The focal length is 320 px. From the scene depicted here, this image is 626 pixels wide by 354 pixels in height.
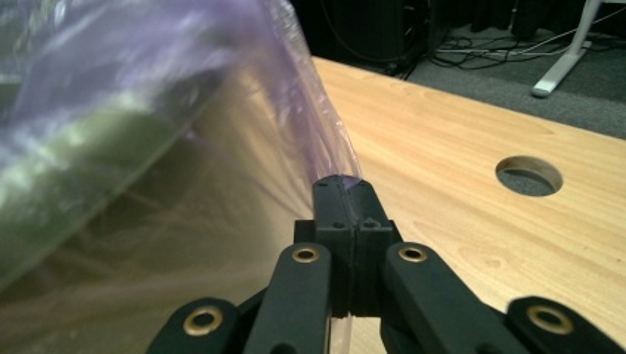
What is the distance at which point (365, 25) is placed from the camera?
1.48 metres

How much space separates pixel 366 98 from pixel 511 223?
0.22 meters

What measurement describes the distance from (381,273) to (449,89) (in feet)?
5.30

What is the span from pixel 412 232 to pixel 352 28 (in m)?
1.46

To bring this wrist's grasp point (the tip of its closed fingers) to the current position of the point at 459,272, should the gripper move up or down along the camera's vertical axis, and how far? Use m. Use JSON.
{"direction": "down", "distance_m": 0.058}

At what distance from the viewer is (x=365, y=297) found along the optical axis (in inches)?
3.19

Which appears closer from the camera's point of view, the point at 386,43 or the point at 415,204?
the point at 415,204

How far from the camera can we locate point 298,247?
0.238ft

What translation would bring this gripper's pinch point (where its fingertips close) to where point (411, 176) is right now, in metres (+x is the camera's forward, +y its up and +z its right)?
(0.184, 0.010, 0.083)

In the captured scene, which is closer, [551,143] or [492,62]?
[551,143]

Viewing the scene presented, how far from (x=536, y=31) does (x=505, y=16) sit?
0.19 metres

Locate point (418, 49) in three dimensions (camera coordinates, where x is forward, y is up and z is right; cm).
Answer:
(161.2, 65.0, 54.0)

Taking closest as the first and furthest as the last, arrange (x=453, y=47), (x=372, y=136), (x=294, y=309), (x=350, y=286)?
(x=294, y=309) → (x=350, y=286) → (x=372, y=136) → (x=453, y=47)

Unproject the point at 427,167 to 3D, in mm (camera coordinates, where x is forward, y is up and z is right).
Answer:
(301, 10, 109)

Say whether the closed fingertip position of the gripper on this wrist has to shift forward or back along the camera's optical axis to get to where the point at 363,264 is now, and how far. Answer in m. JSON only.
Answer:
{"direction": "back", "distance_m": 0.032}

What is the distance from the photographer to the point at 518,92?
138.8 cm

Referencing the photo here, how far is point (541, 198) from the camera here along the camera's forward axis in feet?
0.84

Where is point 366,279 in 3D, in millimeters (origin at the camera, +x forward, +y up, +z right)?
(80, -26, 14)

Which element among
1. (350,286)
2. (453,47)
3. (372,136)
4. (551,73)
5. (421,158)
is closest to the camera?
(350,286)

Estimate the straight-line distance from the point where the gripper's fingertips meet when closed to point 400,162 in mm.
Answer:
214

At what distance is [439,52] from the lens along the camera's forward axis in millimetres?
1739

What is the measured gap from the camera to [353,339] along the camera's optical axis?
20.6cm

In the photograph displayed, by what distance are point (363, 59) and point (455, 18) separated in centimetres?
74.1

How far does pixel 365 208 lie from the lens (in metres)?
0.09

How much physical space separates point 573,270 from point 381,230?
0.21 metres

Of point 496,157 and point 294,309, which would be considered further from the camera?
point 496,157

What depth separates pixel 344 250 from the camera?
0.08 metres
